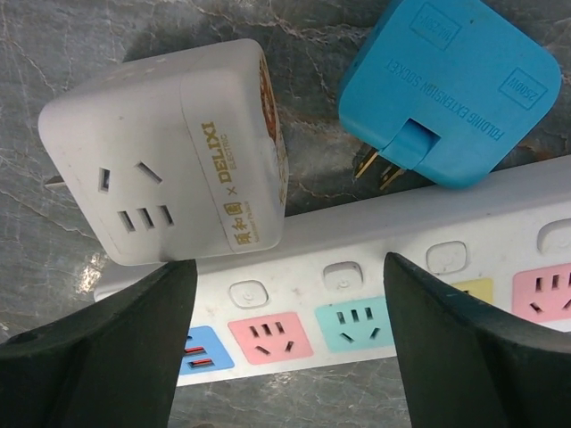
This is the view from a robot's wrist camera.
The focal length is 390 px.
Of the spot at pixel (302, 177) and the spot at pixel (419, 395), the camera is farther from the spot at pixel (302, 177).
Along the camera's viewing axis, the spot at pixel (484, 83) is 12.5cm out.
The segment joining the spot at pixel (307, 333) and the spot at pixel (484, 83) has a length of 12.6cm.
The estimated distance from the spot at pixel (419, 395) to the spot at pixel (108, 91) is 11.9cm.
In camera coordinates, the spot at pixel (302, 251) has a depth of 15.4cm.
